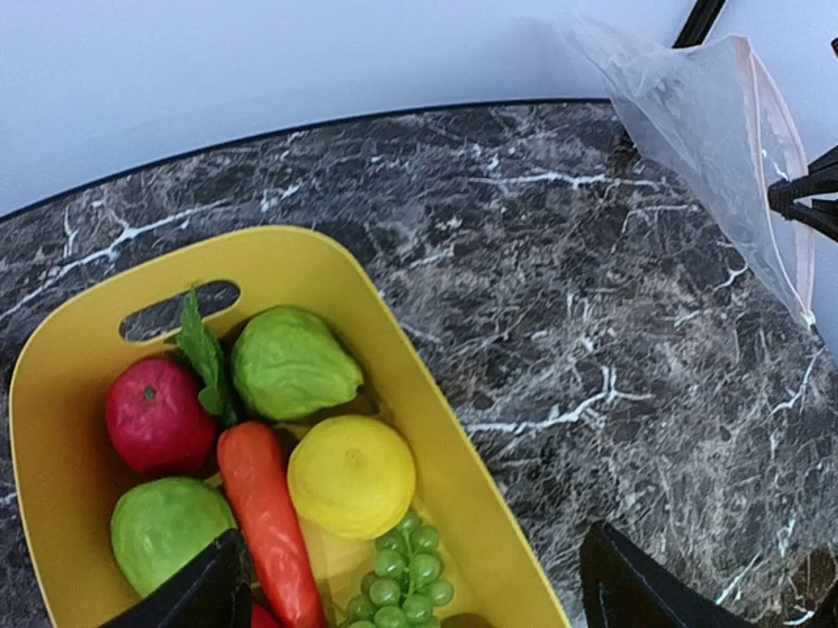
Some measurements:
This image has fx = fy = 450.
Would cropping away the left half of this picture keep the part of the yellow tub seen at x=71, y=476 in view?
no
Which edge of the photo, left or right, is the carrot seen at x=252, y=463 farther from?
right
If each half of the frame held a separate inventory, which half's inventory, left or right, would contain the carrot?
left
